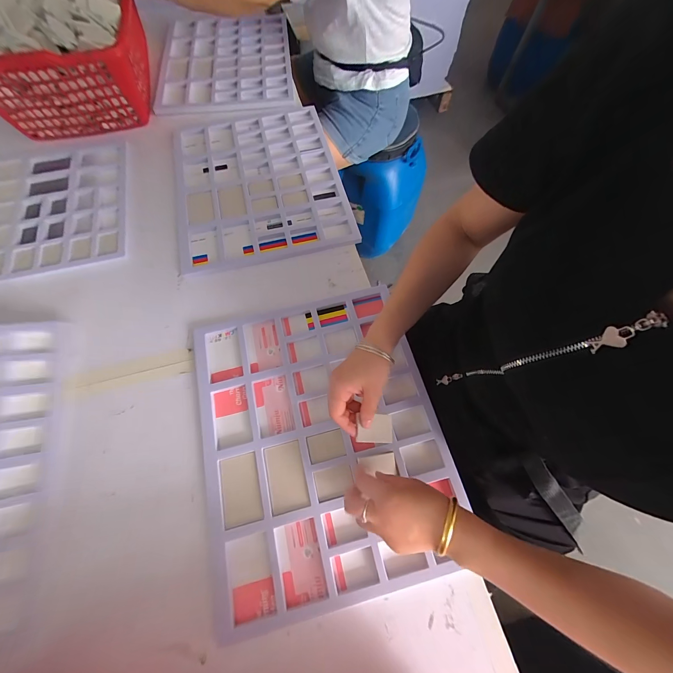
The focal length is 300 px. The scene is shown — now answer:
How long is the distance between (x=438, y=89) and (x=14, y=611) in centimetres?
236.9

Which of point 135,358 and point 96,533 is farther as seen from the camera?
point 135,358

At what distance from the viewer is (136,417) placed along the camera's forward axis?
1.527 ft

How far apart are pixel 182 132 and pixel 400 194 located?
28.26 inches

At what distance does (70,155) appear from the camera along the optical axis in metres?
0.675

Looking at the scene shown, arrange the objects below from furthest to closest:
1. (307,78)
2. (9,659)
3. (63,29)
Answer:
(307,78)
(63,29)
(9,659)

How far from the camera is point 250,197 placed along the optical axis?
61.8 centimetres

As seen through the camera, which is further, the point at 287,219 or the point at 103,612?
the point at 287,219

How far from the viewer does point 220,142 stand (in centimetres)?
71.3

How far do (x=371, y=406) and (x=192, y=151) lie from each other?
2.362 feet

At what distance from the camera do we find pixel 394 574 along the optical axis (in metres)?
0.381

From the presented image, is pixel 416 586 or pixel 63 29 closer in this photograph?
pixel 416 586

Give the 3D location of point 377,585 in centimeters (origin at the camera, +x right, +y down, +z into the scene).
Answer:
(5.2, 31.6, 37.6)

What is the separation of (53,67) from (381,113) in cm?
72.2

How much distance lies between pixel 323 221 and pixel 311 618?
0.623 m

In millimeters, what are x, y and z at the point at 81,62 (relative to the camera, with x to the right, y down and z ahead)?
(-479, -515, 557)

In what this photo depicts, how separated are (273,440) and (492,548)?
296mm

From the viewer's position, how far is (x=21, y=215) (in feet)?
2.019

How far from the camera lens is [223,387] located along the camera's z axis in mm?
477

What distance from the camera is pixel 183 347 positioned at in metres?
0.506

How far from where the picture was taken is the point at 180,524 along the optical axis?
0.416 m

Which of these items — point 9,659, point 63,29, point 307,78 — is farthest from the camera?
point 307,78

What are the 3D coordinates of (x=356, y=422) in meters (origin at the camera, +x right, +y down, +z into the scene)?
(0.028, 0.120, 0.413)
